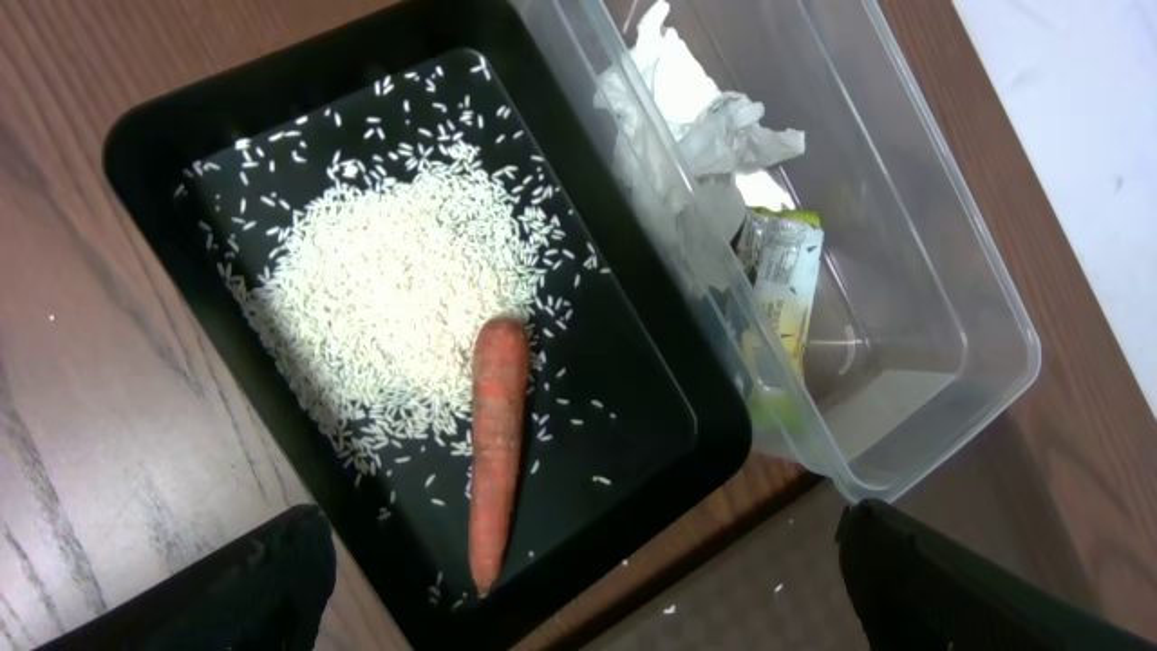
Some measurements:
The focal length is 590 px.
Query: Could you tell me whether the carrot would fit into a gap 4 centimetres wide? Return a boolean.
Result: true
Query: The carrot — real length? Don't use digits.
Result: thirteen centimetres
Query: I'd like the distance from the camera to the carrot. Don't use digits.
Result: twenty-seven centimetres
